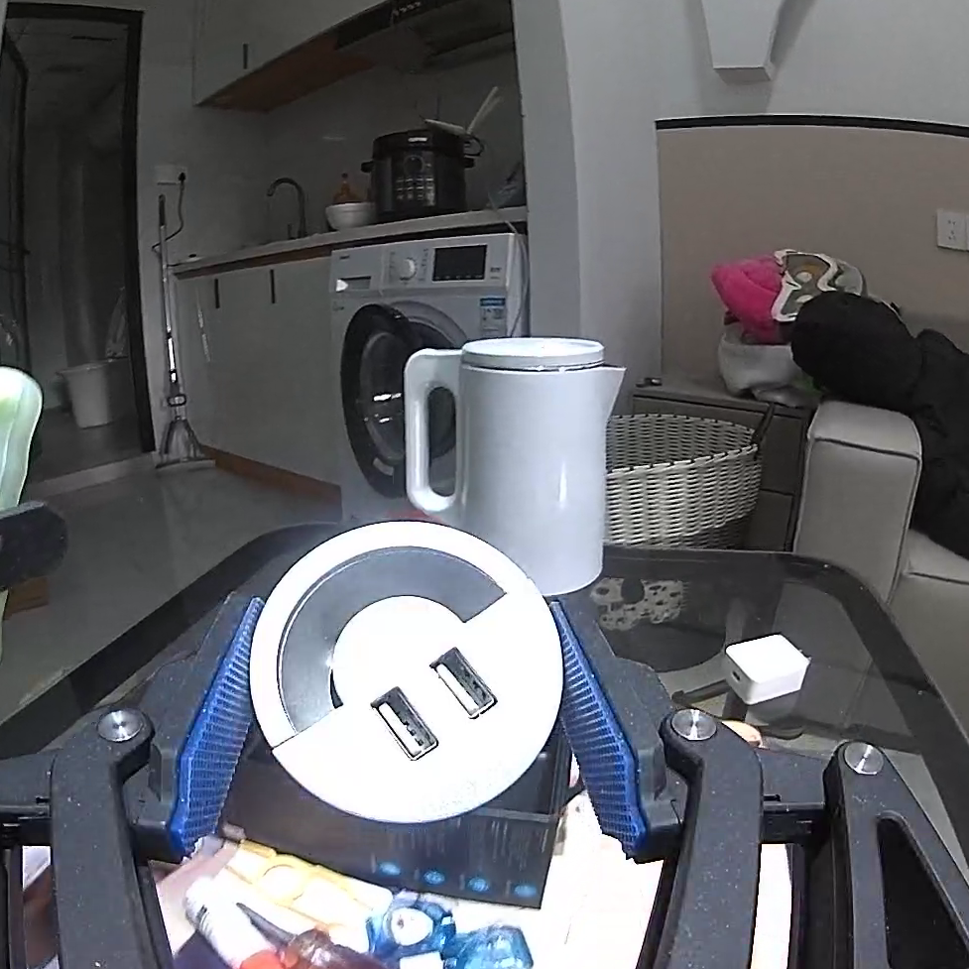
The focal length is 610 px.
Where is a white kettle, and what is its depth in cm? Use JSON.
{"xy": [517, 455], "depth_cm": 52.1}
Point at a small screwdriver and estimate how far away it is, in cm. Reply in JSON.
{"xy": [338, 966], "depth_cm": 18.1}
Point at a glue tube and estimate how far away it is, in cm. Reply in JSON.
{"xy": [244, 956], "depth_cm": 18.6}
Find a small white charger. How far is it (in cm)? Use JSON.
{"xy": [765, 668], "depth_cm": 35.8}
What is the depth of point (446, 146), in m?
1.52
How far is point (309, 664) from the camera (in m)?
0.10
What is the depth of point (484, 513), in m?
0.56
